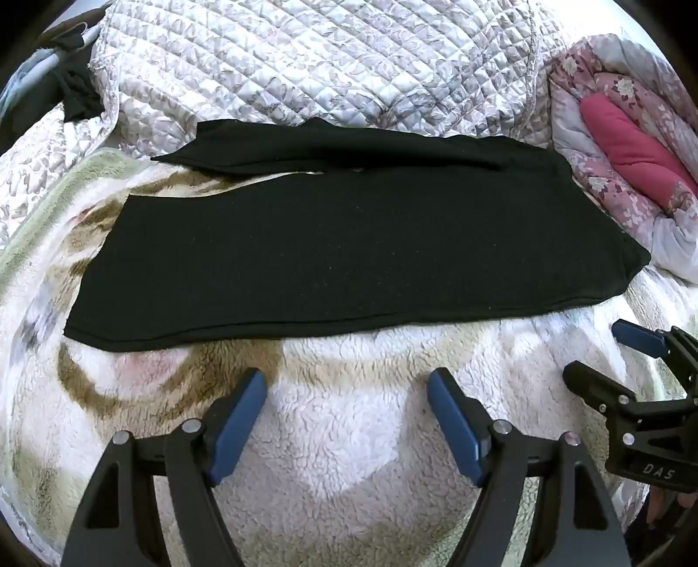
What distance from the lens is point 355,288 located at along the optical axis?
142 millimetres

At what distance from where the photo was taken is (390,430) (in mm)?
101

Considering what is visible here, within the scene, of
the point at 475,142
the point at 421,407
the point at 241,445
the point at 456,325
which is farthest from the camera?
the point at 475,142

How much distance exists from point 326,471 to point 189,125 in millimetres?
471

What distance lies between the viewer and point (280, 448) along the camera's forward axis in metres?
0.094

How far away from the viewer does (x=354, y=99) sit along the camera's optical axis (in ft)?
1.061

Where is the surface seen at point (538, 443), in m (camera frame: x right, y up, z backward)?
(0.063, -0.047, -0.061)

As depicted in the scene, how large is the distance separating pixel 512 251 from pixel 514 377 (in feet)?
0.328

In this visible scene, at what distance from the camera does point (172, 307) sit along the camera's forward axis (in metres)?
0.134

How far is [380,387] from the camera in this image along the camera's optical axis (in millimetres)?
113

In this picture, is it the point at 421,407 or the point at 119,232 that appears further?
the point at 119,232

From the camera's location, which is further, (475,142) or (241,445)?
(475,142)

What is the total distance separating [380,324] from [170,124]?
450mm

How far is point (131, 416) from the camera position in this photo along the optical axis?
0.315 feet

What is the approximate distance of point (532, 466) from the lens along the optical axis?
54mm

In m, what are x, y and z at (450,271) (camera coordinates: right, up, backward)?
(0.064, 0.017, -0.152)

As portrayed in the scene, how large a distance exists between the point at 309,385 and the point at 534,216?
9.53 inches

